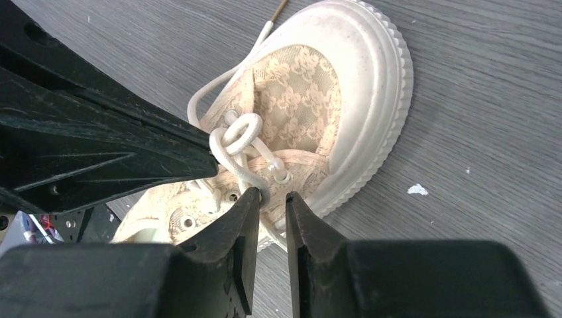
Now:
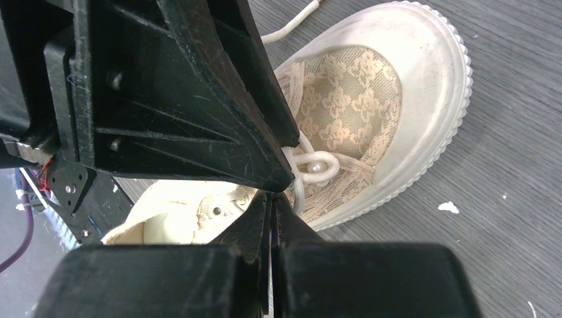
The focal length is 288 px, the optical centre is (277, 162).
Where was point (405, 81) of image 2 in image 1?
[339, 70]
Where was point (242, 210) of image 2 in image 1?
[213, 218]
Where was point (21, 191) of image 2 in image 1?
[29, 233]
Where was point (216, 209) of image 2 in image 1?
[187, 221]
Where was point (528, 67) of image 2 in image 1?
[466, 43]
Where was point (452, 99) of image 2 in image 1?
[387, 80]
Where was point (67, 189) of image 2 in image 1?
[68, 224]
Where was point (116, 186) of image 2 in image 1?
[112, 215]
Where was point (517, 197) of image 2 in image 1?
[480, 169]
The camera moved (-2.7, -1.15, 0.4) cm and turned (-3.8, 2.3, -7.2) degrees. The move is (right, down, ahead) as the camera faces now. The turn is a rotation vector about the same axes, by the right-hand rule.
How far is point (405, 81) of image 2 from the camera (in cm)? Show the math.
Match in image 1: (339, 70)
Lens distortion: small
Corrected for the turn = (339, 70) rotated by (3.8, -2.3, 7.2) degrees = (341, 57)
Parallax in x = 341 - 405 = -64 px
Pixels from centre = 341 - 277 = 64 px
Depth = (focal length * move right - pixels from centre * move ahead) / parallax = (288 * (-2.7) - 64 * 0.4) / (-64) = (-777.6 - 25.6) / (-64) = -803.2 / (-64) = 12.6 cm
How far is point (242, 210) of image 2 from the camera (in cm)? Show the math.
Match in image 1: (213, 218)
Lens distortion: small
Corrected for the turn = (213, 218) rotated by (3.8, -2.3, 7.2) degrees = (196, 190)
Parallax in x = 196 - 242 = -46 px
Pixels from centre = 196 - 277 = -81 px
Depth = (focal length * move right - pixels from centre * move ahead) / parallax = (288 * (-2.7) - (-81) * 0.4) / (-46) = (-777.6 - (-32.4)) / (-46) = -745.2 / (-46) = 16.2 cm
